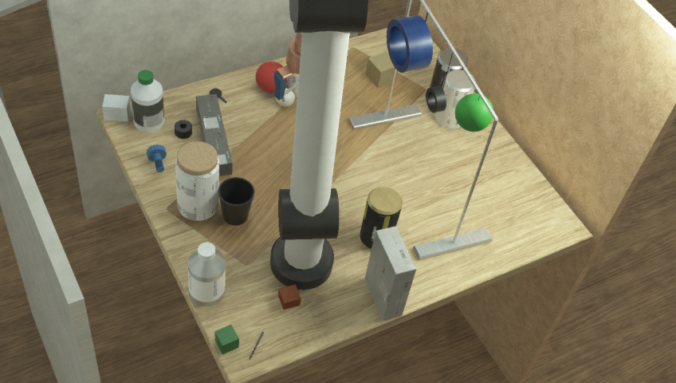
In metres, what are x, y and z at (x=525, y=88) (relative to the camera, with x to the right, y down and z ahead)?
(0.394, -0.217, 1.933)

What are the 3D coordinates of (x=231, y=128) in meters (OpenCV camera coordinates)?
(-0.224, -0.132, 1.941)

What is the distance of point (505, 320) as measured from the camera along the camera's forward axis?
2321 mm

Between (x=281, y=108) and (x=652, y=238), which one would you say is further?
(x=652, y=238)

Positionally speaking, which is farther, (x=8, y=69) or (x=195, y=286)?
(x=8, y=69)

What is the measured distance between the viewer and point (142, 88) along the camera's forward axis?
1832 mm

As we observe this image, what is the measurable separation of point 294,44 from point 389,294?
1.611 feet

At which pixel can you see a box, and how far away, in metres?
[390,273], 1.594 metres

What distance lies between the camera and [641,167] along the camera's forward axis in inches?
66.71

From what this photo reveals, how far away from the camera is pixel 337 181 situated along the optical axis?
1.882m

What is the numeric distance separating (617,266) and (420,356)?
0.684 meters

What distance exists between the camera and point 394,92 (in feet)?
6.757

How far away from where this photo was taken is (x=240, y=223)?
70.20 inches

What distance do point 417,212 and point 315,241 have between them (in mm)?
300

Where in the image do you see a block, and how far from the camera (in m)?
(116,108), 1.890 m

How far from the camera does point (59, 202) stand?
2.611m

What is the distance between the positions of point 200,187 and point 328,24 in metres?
0.518

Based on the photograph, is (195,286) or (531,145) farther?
(531,145)

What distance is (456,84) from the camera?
75.60 inches
